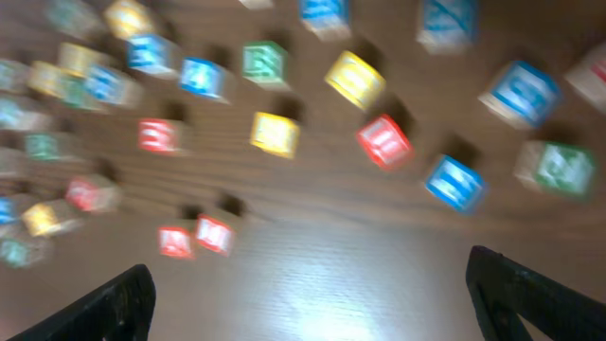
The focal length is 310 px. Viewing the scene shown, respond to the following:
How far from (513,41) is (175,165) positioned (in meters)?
0.333

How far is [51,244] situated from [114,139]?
0.562ft

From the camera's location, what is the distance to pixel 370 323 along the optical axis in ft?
0.963

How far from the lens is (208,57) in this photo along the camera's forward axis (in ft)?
1.019

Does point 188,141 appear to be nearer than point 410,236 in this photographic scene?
No

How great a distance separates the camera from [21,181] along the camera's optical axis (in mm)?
391

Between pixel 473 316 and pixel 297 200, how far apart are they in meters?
0.188

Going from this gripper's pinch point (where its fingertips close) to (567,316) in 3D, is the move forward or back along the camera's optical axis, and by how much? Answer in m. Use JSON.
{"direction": "back", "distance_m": 0.035}

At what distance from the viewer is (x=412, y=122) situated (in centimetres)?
26.8

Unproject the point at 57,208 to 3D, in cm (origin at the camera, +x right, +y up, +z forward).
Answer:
(-28.5, -4.7, 35.7)

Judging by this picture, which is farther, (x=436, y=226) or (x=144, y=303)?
(x=436, y=226)

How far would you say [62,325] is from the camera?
0.204ft

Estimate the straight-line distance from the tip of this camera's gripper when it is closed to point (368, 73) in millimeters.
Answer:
194

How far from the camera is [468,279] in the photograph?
0.308 feet

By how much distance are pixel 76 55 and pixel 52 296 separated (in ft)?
1.013

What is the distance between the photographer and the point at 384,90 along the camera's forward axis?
271 millimetres

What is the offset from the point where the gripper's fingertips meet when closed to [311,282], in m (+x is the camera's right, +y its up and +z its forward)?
(0.011, -0.078, 0.210)

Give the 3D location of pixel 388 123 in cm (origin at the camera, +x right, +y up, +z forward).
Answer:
(7.0, 3.6, 24.4)

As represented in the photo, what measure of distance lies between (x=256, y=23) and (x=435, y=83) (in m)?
0.175

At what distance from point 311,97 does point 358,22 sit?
7.7 centimetres

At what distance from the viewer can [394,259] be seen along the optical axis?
11.12 inches

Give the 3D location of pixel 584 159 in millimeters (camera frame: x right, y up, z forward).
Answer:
(200, 7, 213)

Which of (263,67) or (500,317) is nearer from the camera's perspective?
(500,317)

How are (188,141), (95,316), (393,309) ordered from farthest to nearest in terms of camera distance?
(188,141) > (393,309) > (95,316)

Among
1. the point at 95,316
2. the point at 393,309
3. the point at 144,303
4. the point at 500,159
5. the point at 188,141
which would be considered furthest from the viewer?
the point at 188,141

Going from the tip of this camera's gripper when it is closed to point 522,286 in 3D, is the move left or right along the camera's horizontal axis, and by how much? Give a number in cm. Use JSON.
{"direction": "right", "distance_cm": 5.2}

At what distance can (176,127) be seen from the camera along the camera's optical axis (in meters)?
0.309
